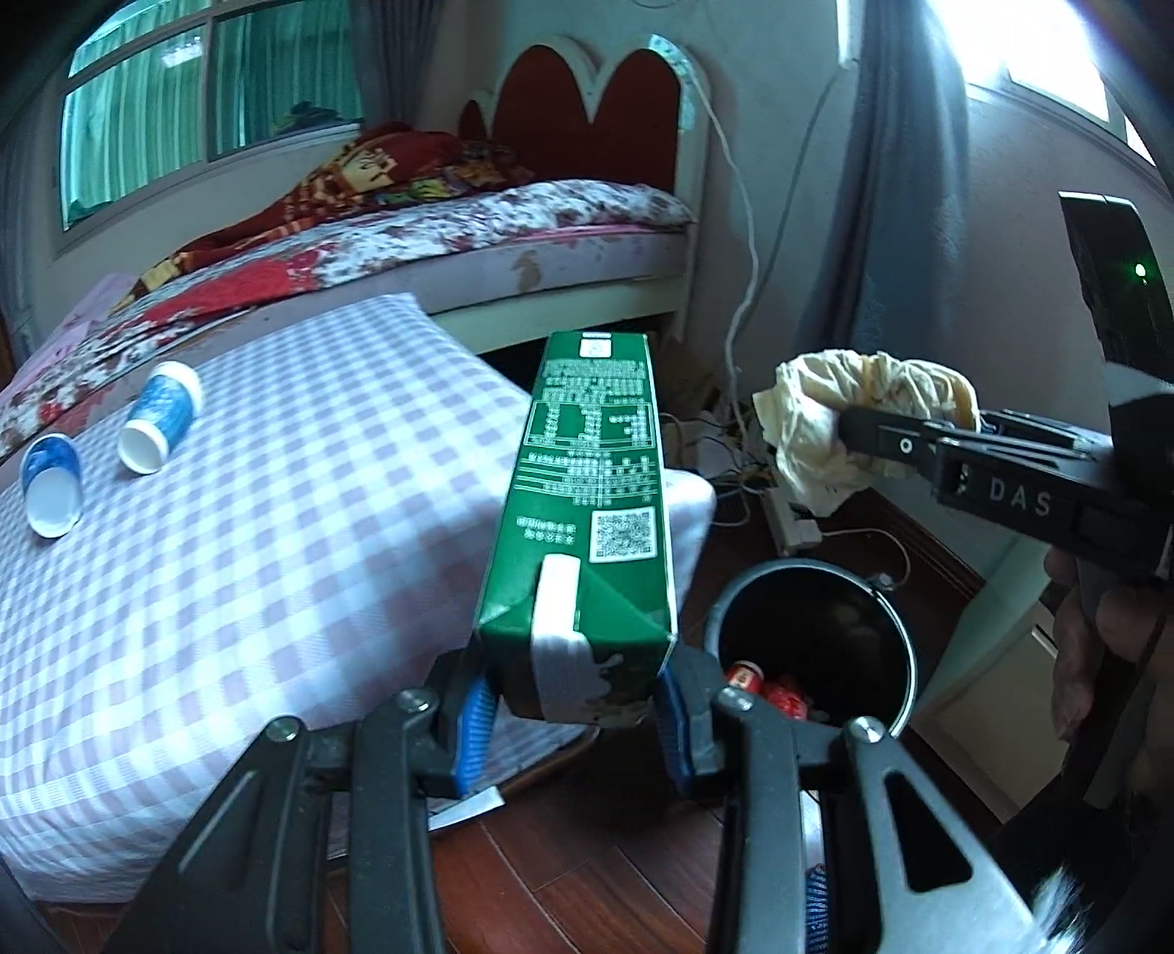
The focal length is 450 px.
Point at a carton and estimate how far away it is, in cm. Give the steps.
Pixel: (588, 500)
Edge pixels: (504, 507), (672, 547)
Apparent size = sqrt((672 - 504)^2 + (547 - 507)^2) = 173 px
Actual size ≈ 3.8 cm
Depth = focal length * actual size / apparent size = 450 * 3.8 / 173 = 9.9 cm
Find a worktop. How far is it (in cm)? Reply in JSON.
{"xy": [221, 588], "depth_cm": 17.7}
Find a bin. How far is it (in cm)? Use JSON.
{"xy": [811, 646], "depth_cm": 49.3}
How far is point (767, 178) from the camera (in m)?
0.698
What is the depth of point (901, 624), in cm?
37.5
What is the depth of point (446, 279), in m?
0.641
